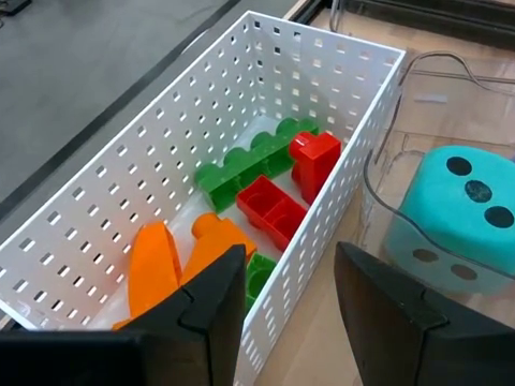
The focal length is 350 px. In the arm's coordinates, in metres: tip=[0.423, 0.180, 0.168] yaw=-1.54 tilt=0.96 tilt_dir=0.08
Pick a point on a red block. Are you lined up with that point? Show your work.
Red block: pixel (274, 212)
Spot straight below the gripper: (293, 360)
Gap right in the picture ~ -0.010 m
Gap up in the picture ~ 0.103 m
Picture right, in the arm's axes = (cos(yaw), sin(yaw)) = (cos(-1.54), sin(-1.54)) = (0.031, -1.000)
Picture up, in the arm's axes = (-sin(yaw), cos(yaw)) = (1.000, 0.031)
Move = gap right * picture right + gap up * picture up = -0.010 * (0.031, -1.000) + 0.103 * (1.000, 0.031) = (0.103, 0.013) m
Target = tip + move = (0.423, 0.180) + (0.103, 0.013) = (0.526, 0.193) m
Distance to move = sqrt(0.103**2 + 0.013**2) = 0.104 m
Lined up (within 0.02 m)? 0.104 >= 0.02, so no
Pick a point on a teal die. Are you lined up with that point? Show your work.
Teal die: pixel (474, 199)
Spot straight below the gripper: (293, 360)
Gap right in the picture ~ 0.124 m
Gap up in the picture ~ 0.082 m
Picture right, in the arm's axes = (cos(yaw), sin(yaw)) = (cos(-1.54), sin(-1.54)) = (0.031, -1.000)
Picture up, in the arm's axes = (-sin(yaw), cos(yaw)) = (1.000, 0.031)
Move = gap right * picture right + gap up * picture up = 0.124 * (0.031, -1.000) + 0.082 * (1.000, 0.031) = (0.086, -0.121) m
Target = tip + move = (0.423, 0.180) + (0.086, -0.121) = (0.509, 0.059) m
Distance to move = sqrt(0.086**2 + (-0.121)**2) = 0.148 m
Lined up (within 0.02 m)? 0.148 >= 0.02, so no
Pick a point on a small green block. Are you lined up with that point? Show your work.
Small green block: pixel (266, 160)
Spot straight below the gripper: (293, 360)
Gap right in the picture ~ -0.016 m
Gap up in the picture ~ 0.167 m
Picture right, in the arm's axes = (cos(yaw), sin(yaw)) = (cos(-1.54), sin(-1.54)) = (0.031, -1.000)
Picture up, in the arm's axes = (-sin(yaw), cos(yaw)) = (1.000, 0.031)
Move = gap right * picture right + gap up * picture up = -0.016 * (0.031, -1.000) + 0.167 * (1.000, 0.031) = (0.167, 0.021) m
Target = tip + move = (0.423, 0.180) + (0.167, 0.021) = (0.590, 0.201) m
Distance to move = sqrt(0.167**2 + 0.021**2) = 0.168 m
Lined up (within 0.02 m)? 0.168 >= 0.02, so no
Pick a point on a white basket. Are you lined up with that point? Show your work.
White basket: pixel (281, 70)
Spot straight below the gripper: (293, 360)
Gap right in the picture ~ 0.001 m
Gap up in the picture ~ 0.242 m
Picture right, in the arm's axes = (cos(yaw), sin(yaw)) = (cos(-1.54), sin(-1.54)) = (0.031, -1.000)
Picture up, in the arm's axes = (-sin(yaw), cos(yaw)) = (1.000, 0.031)
Move = gap right * picture right + gap up * picture up = 0.001 * (0.031, -1.000) + 0.242 * (1.000, 0.031) = (0.242, 0.007) m
Target = tip + move = (0.423, 0.180) + (0.242, 0.007) = (0.665, 0.187) m
Distance to move = sqrt(0.242**2 + 0.007**2) = 0.242 m
Lined up (within 0.02 m)? 0.242 >= 0.02, so no
